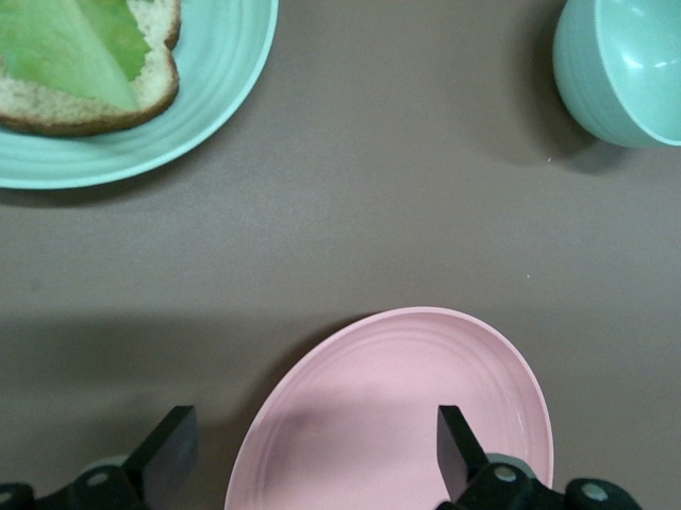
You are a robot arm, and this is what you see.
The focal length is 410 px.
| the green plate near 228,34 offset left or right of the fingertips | Left by 47 millimeters. |
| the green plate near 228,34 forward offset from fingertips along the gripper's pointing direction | 52 millimeters. |
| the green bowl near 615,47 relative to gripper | Right by 208 millimeters, up by 205 millimeters, forward by 153 millimeters. |
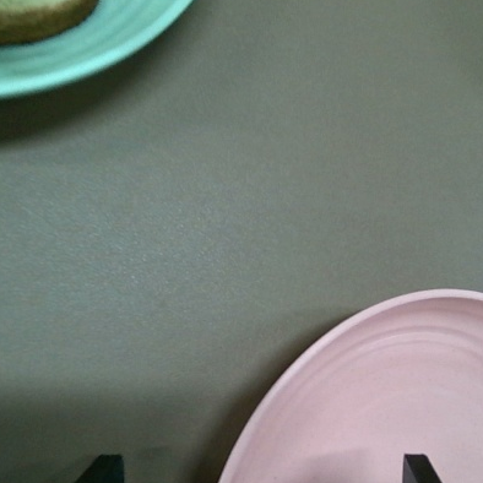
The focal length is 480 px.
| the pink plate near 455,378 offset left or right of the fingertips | Right by 80 millimeters. |
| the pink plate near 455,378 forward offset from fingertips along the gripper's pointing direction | 43 millimeters. |
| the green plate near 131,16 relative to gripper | Left by 45 millimeters, up by 153 millimeters, forward by 8 millimeters. |
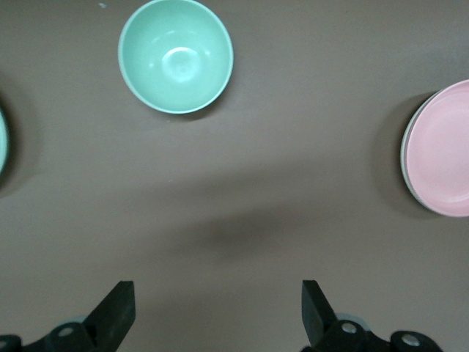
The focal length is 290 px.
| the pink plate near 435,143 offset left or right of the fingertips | Right by 309 millimeters. |
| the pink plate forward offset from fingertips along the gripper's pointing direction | 269 millimeters. |
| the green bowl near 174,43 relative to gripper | Left by 73 millimeters, up by 224 millimeters, forward by 233 millimeters. |
